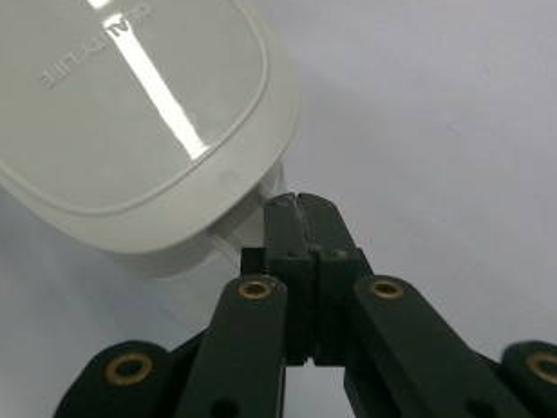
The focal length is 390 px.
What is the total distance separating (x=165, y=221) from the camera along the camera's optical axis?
0.299 feet

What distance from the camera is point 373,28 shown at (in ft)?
0.905

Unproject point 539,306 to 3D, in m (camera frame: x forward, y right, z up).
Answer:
(0.169, 0.110, -0.041)

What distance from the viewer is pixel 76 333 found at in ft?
0.634

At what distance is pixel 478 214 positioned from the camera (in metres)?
0.194

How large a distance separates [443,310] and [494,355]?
25 millimetres

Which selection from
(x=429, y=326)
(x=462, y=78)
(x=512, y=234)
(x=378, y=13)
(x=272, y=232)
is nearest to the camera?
(x=429, y=326)

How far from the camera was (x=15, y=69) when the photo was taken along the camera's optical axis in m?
0.113

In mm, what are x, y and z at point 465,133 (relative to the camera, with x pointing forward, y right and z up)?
(219, 103, 42)

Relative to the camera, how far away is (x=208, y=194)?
0.090 metres

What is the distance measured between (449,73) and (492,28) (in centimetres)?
5.0

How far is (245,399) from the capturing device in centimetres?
4.8

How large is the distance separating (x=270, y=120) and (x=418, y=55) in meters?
0.199

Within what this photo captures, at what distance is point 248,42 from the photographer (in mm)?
104

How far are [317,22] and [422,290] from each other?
8.15 inches

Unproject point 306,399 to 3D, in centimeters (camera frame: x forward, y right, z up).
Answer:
(16.4, 1.2, -7.9)

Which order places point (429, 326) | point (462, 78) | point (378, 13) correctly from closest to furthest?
1. point (429, 326)
2. point (462, 78)
3. point (378, 13)

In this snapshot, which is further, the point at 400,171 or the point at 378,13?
the point at 378,13

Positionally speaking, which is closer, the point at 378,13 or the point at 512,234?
the point at 512,234

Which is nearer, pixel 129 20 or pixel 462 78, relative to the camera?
pixel 129 20

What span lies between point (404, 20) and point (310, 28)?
2.57 inches

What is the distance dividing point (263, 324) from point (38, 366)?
0.180m

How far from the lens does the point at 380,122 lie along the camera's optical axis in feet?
0.763
